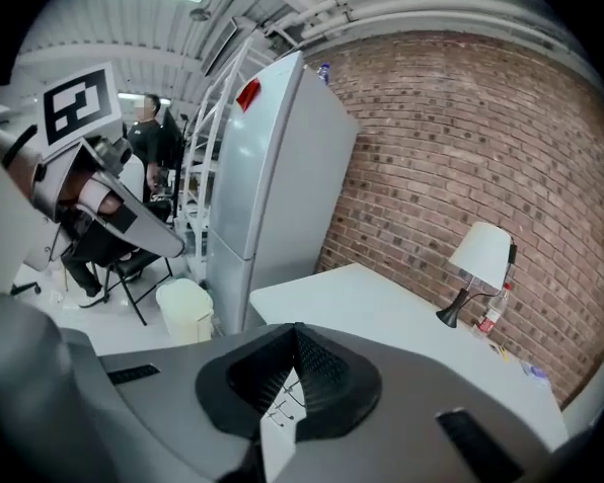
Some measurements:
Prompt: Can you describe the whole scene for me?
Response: A gripper is in the foreground, facing a white table with a lamp and a bottle on it beside a brick wall. A tall refrigerator stands to the left of the table, with a pale bin in front of it. Further back on the left are a person, a chair and a white metal frame, and a black and white square marker is attached to some equipment nearby.

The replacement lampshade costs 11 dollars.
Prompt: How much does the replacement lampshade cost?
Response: It costs 11 dollars.

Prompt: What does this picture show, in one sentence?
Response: It shows a wide-angle view past a dark gripper of an indoor room with a brick wall, a white table and a tall fridge.

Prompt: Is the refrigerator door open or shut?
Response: Shut

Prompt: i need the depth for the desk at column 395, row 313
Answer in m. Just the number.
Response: 0.395

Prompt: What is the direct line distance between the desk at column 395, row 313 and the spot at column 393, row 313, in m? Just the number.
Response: 0.008

